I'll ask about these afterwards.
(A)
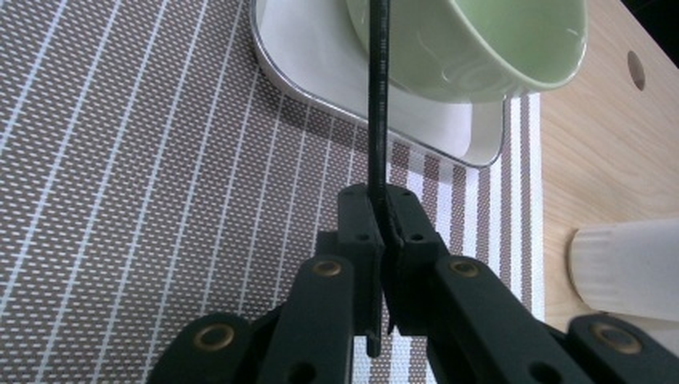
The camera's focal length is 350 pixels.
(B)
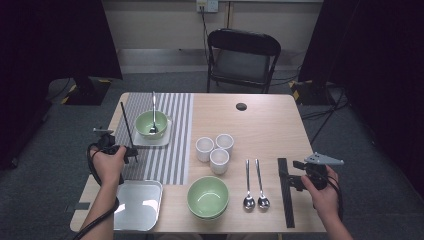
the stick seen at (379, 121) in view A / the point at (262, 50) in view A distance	6 cm
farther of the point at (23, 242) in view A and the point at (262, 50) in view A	The point at (262, 50) in view A
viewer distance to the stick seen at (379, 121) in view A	10 cm
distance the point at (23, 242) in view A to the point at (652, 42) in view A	66 cm
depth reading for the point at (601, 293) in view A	23 cm
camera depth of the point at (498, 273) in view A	21 cm
